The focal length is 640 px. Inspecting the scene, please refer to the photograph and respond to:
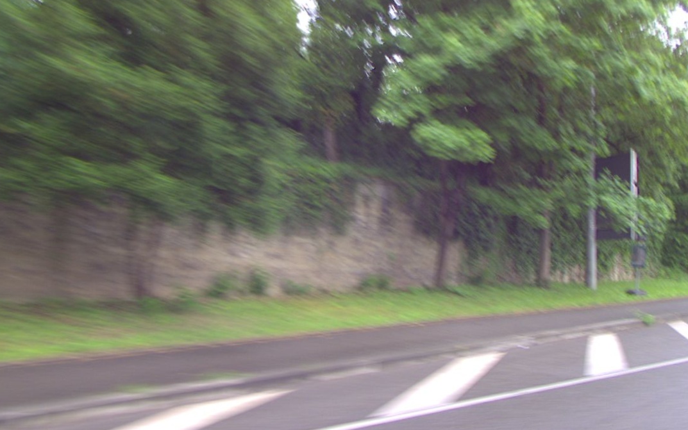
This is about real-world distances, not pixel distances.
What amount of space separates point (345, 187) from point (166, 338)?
31.7ft

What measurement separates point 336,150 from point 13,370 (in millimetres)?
13463

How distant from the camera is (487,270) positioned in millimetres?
23247

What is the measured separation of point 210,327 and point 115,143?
365 centimetres

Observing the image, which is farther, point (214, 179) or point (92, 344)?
point (214, 179)

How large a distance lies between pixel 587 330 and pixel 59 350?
1009cm

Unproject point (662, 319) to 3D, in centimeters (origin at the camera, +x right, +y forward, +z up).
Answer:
(799, 1603, -253)

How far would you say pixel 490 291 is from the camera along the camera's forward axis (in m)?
20.0

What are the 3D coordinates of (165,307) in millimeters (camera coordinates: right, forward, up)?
(-3638, 12816, -1809)

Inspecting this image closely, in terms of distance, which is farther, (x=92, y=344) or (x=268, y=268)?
(x=268, y=268)

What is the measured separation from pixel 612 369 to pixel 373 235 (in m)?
11.2

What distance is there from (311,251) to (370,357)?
9.14m

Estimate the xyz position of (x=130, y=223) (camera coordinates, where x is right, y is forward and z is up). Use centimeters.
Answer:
(-421, 1247, -18)

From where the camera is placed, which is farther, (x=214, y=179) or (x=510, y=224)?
(x=510, y=224)

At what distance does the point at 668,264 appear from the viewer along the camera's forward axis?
120ft

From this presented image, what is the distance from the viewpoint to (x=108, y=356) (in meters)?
8.27

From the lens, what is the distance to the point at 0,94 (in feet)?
32.5

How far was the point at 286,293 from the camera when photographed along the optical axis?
1673cm

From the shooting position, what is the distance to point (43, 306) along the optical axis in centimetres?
1156

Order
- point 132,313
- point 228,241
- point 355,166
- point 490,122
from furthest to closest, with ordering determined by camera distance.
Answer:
1. point 355,166
2. point 490,122
3. point 228,241
4. point 132,313

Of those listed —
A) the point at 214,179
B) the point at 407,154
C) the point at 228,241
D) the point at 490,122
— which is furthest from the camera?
the point at 407,154

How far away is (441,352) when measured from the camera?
9.68 m

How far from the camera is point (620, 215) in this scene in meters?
21.7
